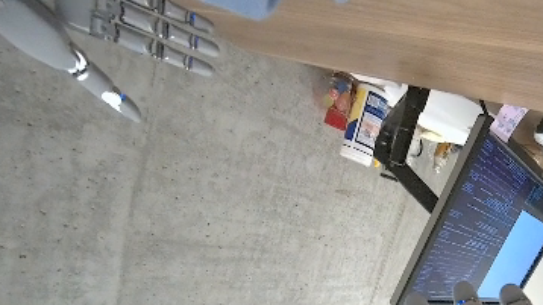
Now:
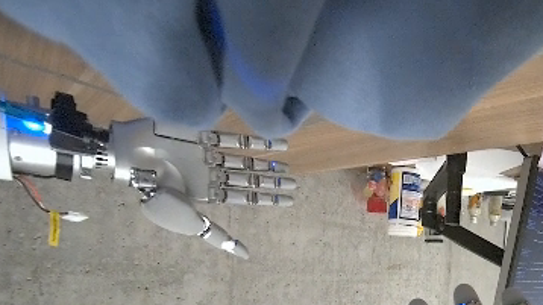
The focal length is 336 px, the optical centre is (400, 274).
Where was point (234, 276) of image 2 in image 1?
[150, 145]
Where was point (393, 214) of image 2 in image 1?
[349, 135]
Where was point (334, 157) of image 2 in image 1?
[285, 42]
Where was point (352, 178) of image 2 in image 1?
[316, 79]
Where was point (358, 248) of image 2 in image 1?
[307, 159]
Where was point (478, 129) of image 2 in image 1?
[439, 65]
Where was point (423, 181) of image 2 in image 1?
[388, 108]
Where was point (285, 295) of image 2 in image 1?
[212, 184]
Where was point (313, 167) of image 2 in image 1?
[263, 48]
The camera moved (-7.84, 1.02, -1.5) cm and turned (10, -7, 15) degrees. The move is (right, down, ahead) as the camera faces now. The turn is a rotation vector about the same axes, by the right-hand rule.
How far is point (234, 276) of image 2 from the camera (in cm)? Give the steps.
Match in image 1: (150, 145)
Lens distortion: small, but non-square pixels can throw off triangulation
Estimated depth ≈ 92.7 cm
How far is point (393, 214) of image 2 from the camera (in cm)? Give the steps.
Match in image 1: (349, 135)
Lens distortion: small, but non-square pixels can throw off triangulation
Estimated depth ≈ 116.5 cm
